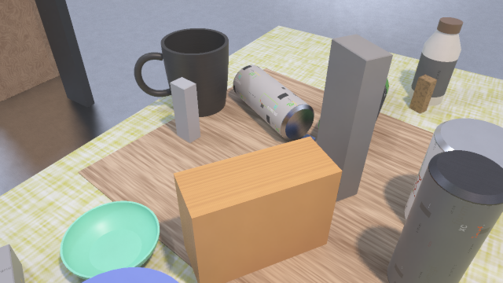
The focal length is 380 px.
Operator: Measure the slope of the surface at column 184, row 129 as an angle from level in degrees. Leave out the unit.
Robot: 90
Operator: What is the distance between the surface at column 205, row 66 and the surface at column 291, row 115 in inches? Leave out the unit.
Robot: 5
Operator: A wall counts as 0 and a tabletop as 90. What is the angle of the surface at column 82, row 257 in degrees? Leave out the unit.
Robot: 58
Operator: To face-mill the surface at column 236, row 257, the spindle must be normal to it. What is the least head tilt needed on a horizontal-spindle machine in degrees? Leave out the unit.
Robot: 0
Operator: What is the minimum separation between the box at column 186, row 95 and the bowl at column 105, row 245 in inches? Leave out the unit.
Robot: 5
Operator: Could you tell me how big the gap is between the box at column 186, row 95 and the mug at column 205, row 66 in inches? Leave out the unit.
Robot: 1
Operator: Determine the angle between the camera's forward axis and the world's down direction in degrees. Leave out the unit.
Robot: 52
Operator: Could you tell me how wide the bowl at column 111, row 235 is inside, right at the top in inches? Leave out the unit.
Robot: 3
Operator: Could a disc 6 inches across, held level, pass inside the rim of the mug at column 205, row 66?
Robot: Nope
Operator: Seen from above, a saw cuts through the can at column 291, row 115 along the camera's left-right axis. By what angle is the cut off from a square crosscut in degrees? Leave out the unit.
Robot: 31
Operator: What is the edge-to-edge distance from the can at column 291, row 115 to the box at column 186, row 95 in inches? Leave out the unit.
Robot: 3
